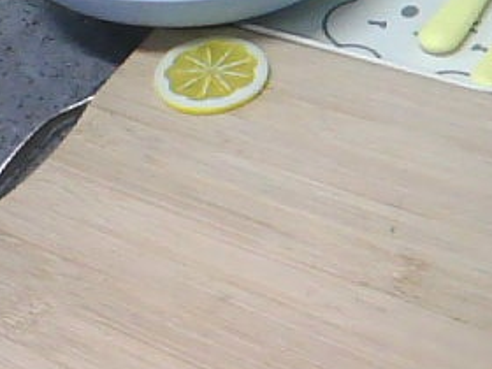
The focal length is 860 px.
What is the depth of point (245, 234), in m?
0.375
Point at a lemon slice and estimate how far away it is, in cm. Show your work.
Position in the image: (209, 74)
Opposite edges: (155, 75), (267, 75)
Size in pixels = 267 - 155 = 112 px
Actual size ≈ 5.7 cm
Depth = focal length · actual size / size in pixels = 860 · 5.7 / 112 = 43.8 cm
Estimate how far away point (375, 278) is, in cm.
35.1
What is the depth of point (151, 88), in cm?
44.3
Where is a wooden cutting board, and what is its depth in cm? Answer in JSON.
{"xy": [197, 294], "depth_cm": 35.8}
